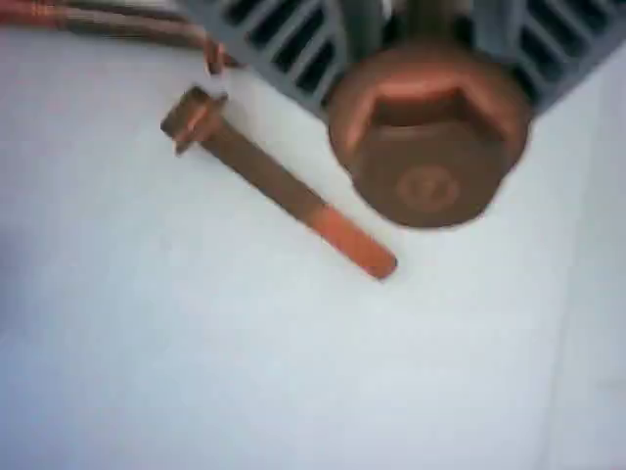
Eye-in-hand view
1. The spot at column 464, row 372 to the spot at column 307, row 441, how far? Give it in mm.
94 millimetres
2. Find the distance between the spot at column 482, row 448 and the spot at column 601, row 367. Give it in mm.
81 millimetres
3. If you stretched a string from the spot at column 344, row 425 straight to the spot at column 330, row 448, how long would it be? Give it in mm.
14 millimetres
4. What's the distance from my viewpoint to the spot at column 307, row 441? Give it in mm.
241 millimetres
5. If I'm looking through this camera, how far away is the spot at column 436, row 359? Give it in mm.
252 millimetres
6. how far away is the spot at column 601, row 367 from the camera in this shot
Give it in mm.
243 millimetres
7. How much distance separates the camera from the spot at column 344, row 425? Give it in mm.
242 millimetres
